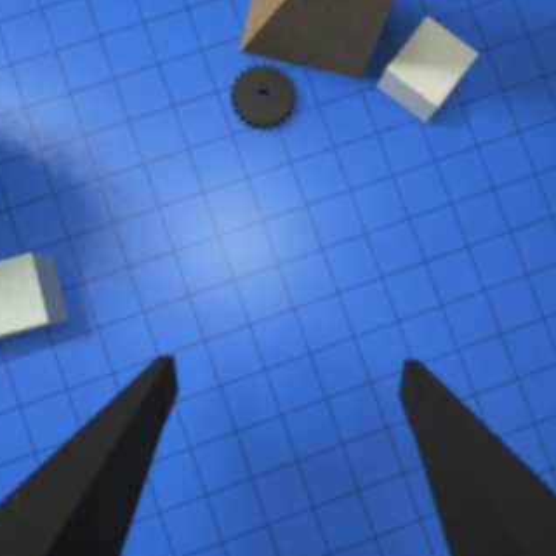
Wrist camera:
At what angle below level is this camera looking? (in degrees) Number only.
87
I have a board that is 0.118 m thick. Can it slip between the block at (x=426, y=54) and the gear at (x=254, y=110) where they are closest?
no
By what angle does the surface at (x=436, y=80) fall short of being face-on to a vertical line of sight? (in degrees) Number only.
0
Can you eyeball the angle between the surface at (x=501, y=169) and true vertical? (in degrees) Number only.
90
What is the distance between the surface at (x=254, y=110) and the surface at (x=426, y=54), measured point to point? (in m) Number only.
0.114
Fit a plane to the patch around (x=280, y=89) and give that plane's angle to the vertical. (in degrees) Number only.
90
